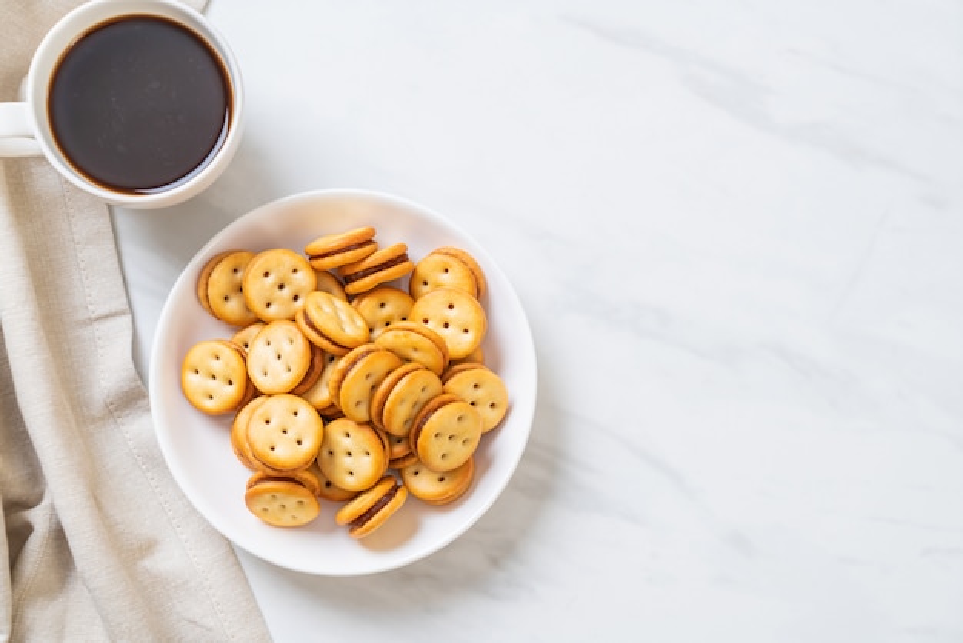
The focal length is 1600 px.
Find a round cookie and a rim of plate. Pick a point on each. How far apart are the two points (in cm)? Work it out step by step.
Round cookie: pixel (360, 379), depth ≈ 75.4 cm
Rim of plate: pixel (434, 516), depth ≈ 79.4 cm
Difference across the image ≈ 7.7 cm
Depth difference = 79.4 − 75.4 = 4.0 cm
Total distance = √(difference across the image² + depth difference²) = √(7.7² + 4.0²) = 8.7 cm
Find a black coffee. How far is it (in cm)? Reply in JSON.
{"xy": [140, 105], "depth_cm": 74.5}
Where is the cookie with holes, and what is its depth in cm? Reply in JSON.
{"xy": [285, 433], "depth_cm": 76.2}
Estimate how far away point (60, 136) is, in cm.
74.2
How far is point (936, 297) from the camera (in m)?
0.863
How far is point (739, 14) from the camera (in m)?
0.845
